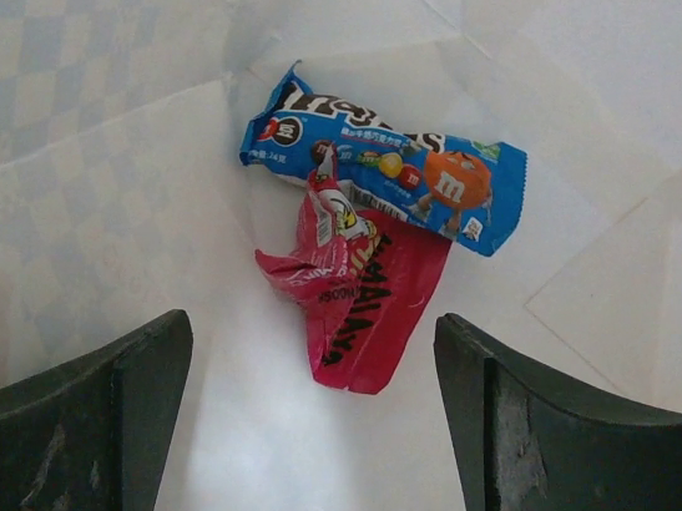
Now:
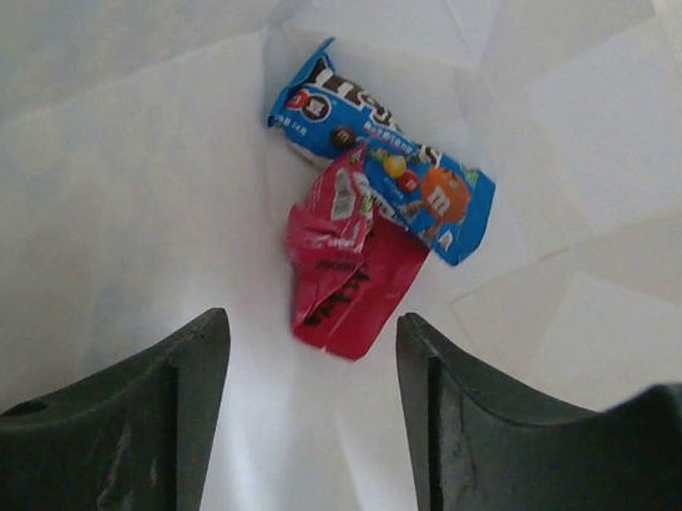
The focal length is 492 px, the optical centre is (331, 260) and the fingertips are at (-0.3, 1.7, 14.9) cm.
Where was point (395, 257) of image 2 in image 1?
[416, 261]
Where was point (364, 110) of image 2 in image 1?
[339, 117]
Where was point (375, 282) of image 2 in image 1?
[398, 294]
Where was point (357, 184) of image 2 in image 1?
[328, 202]
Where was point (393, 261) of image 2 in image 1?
[414, 266]
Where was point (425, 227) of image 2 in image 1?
[444, 220]
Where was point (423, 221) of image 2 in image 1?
[439, 214]
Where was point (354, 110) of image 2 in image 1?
[328, 120]
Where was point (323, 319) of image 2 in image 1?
[344, 353]
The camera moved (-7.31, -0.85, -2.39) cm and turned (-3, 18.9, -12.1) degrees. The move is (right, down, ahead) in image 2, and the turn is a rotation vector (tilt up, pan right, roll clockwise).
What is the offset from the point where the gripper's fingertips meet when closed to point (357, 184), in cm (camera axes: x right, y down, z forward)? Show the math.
In image 1: (328, 202)
Lens distortion: small
Corrected for the turn = (328, 202) rotated by (3, -18.9, 12.1) degrees = (176, 155)
Shift in x = 176 - 357 = -181 px
Pixels from centre = 176 - 331 = -155 px
Depth = (focal length * move right - pixels from centre * move ahead) / shift = (492 * (-7.31) - (-155) * (-2.39)) / (-181) = (-3596.52 - 370.45) / (-181) = -3966.97 / (-181) = 21.9 cm
Right of the camera = (x - centre x) * depth / focal length = (357 - 331) * 21.9 / 492 = 1.2 cm
Down from the camera = (y - centre y) * depth / focal length = (184 - 260) * 21.9 / 492 = -3.4 cm
Offset = (right, down, depth) - fingertips = (1.2, -3.4, 21.9) - (-0.3, 1.7, 14.9) = (1.5, -5.1, 7.0) cm
Between the fingers? no
